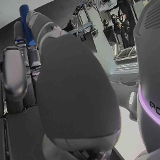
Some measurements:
Pixel (x=99, y=48) and pixel (x=14, y=4) differ in depth, and the closer of them is pixel (x=14, y=4).
From the camera's viewpoint, the closer of pixel (x=57, y=8) and pixel (x=37, y=4) is pixel (x=37, y=4).
Seen from the camera, pixel (x=111, y=70) lies further off than pixel (x=127, y=53) by about 2 ft.
The depth of pixel (x=103, y=43) is 11 ft.
A straight line from pixel (x=103, y=43) to pixel (x=111, y=70) would be 3 ft long.
